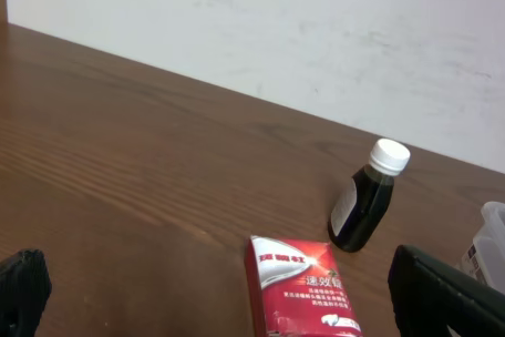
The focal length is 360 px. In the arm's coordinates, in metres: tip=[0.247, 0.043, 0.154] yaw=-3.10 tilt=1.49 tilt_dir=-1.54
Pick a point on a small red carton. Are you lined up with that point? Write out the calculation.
Small red carton: at (300, 303)
Spot straight below the gripper: below the picture
Gap right in the picture ≈ 0.094 m
Gap up in the picture ≈ 0.089 m
Picture right, in the arm's axes = (cos(yaw), sin(yaw)) = (cos(-3.10), sin(-3.10)) = (-0.999, -0.042)
Picture up, in the arm's axes = (-sin(yaw), cos(yaw)) = (0.042, -0.999)
Move = gap right × picture right + gap up × picture up = 0.094 × (-0.999, -0.042) + 0.089 × (0.042, -0.999) = (-0.090, -0.093) m
Target = tip + move = (0.247, 0.043) + (-0.090, -0.093) = (0.157, -0.050) m
Distance to move = √((-0.090)² + (-0.093)²) = 0.129 m
Lined up (within 0.02 m)? 0.129 ≥ 0.02, so no
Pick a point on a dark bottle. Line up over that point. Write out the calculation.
Dark bottle: at (364, 200)
Spot straight below the gripper: below the picture
Gap right in the picture ≈ 0.168 m
Gap up in the picture ≈ 0.188 m
Picture right, in the arm's axes = (cos(yaw), sin(yaw)) = (cos(-3.10), sin(-3.10)) = (-0.999, -0.042)
Picture up, in the arm's axes = (-sin(yaw), cos(yaw)) = (0.042, -0.999)
Move = gap right × picture right + gap up × picture up = 0.168 × (-0.999, -0.042) + 0.188 × (0.042, -0.999) = (-0.160, -0.195) m
Target = tip + move = (0.247, 0.043) + (-0.160, -0.195) = (0.087, -0.152) m
Distance to move = √((-0.160)² + (-0.195)²) = 0.252 m
Already lined up (within 0.02 m)? 0.252 ≥ 0.02, so no
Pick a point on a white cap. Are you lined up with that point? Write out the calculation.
White cap: at (389, 153)
Spot straight below the gripper: below the picture
Gap right in the picture ≈ 0.169 m
Gap up in the picture ≈ 0.194 m
Picture right, in the arm's axes = (cos(yaw), sin(yaw)) = (cos(-3.10), sin(-3.10)) = (-0.999, -0.042)
Picture up, in the arm's axes = (-sin(yaw), cos(yaw)) = (0.042, -0.999)
Move = gap right × picture right + gap up × picture up = 0.169 × (-0.999, -0.042) + 0.194 × (0.042, -0.999) = (-0.161, -0.201) m
Target = tip + move = (0.247, 0.043) + (-0.161, -0.201) = (0.086, -0.158) m
Distance to move = √((-0.161)² + (-0.201)²) = 0.258 m
Lined up (within 0.02 m)? 0.258 ≥ 0.02, so no
